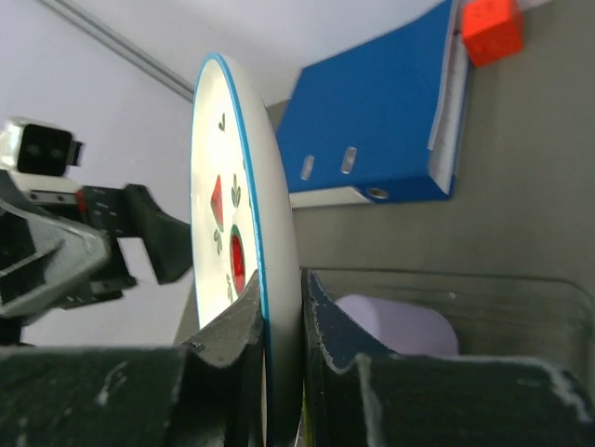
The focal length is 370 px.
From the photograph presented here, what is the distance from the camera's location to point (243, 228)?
0.20m

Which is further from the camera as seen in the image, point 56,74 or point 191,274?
point 191,274

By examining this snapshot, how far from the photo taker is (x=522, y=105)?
0.44 meters

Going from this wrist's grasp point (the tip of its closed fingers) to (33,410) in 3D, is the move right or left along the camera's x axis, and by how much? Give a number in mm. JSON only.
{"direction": "left", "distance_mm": 19}

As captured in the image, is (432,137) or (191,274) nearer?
(432,137)

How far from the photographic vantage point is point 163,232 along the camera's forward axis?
0.31 meters

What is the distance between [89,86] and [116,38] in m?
0.12

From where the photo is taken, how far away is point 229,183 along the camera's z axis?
0.22 meters

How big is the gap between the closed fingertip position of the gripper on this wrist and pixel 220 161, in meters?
0.11

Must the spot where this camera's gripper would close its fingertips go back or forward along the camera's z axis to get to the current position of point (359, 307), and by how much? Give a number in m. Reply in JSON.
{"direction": "forward", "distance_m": 0.165}

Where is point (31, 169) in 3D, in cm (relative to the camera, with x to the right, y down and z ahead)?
(-21.9, -4.7, 29.6)

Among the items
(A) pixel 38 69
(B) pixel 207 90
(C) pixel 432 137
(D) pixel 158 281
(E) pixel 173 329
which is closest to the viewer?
(B) pixel 207 90

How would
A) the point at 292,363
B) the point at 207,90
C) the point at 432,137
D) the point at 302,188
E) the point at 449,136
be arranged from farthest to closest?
the point at 302,188 > the point at 449,136 > the point at 432,137 > the point at 207,90 > the point at 292,363

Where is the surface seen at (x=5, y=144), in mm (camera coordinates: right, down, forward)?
(-236, -66, 290)

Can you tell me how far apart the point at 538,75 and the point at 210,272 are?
455 mm

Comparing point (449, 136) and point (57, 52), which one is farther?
point (57, 52)

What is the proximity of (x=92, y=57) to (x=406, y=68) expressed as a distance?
2.121ft

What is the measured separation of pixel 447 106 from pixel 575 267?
235mm

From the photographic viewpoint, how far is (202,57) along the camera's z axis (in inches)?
30.70

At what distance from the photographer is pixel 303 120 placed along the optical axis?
2.050 ft

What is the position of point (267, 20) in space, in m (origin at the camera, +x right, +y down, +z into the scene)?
(-0.053, -0.361, 0.632)

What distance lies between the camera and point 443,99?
1.483ft

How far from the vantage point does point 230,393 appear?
0.159ft

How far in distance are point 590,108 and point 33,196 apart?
540 millimetres

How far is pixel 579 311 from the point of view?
332 millimetres

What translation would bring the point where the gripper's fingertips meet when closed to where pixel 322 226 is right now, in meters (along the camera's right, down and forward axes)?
(0.044, -0.020, 0.455)

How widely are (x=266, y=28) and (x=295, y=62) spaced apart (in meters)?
0.09
